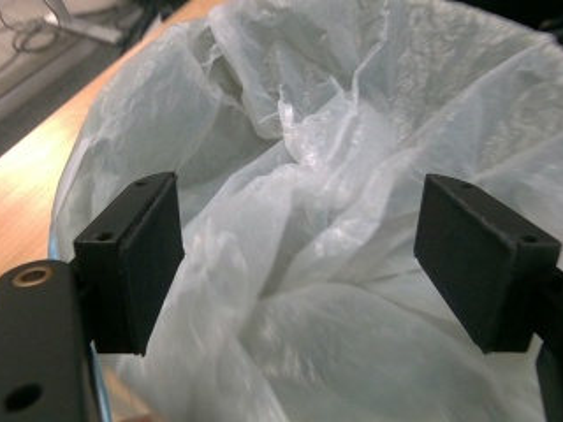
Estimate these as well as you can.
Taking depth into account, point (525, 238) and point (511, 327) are 0.02m apart.
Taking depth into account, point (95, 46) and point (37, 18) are 0.47m apart.
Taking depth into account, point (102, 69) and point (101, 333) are 1.81m apart.
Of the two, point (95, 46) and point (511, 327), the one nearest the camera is point (511, 327).
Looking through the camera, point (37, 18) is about 1.88m away.
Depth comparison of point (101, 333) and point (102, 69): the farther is point (102, 69).
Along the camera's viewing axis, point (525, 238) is 0.08m out.
